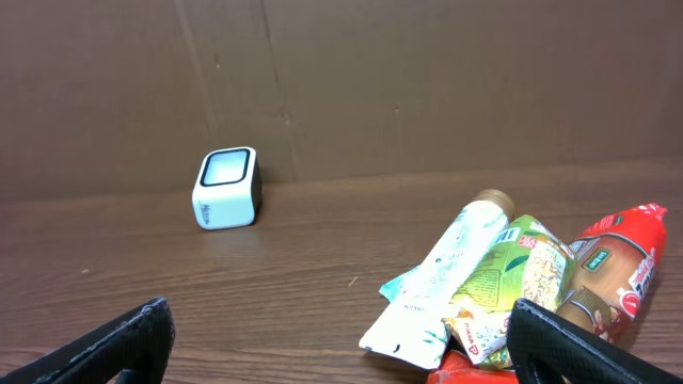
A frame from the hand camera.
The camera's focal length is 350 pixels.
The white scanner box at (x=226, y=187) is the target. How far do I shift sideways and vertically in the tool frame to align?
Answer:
Shift 16.7 cm to the left and 13.5 cm down.
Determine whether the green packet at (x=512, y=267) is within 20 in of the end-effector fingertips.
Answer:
yep
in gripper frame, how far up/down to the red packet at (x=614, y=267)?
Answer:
The gripper's vertical error to the red packet at (x=614, y=267), expressed in its own frame, is 10.1 cm down.
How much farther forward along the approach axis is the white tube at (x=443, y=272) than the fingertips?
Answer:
About 17.3 cm.
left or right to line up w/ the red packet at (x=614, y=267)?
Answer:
Right, no doubt.
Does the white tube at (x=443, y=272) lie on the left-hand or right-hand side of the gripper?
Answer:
For the white tube at (x=443, y=272), it's right.
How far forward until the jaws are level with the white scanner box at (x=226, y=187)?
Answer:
Still 39.2 cm.
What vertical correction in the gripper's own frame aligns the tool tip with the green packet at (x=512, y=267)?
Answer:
For the arm to point straight at the green packet at (x=512, y=267), its up/down shift in the gripper's own frame is 8.5 cm down.
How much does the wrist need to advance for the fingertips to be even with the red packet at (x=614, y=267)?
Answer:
Something like 15.8 cm.
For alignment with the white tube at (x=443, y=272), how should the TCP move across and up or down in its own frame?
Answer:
To center the white tube at (x=443, y=272) on the tool axis, the gripper moves 9.0 cm to the right and 11.8 cm down.
